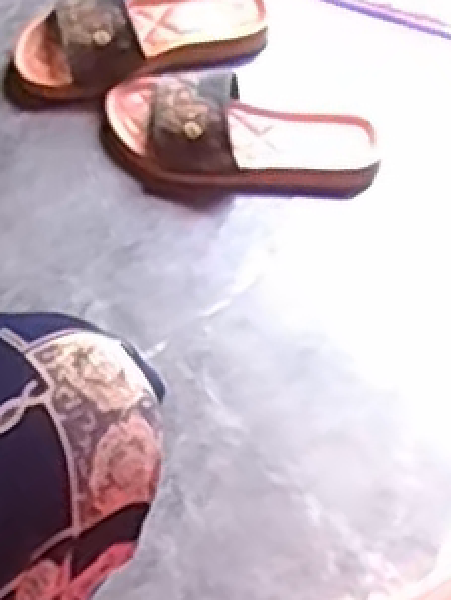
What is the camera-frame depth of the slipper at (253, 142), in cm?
94.3
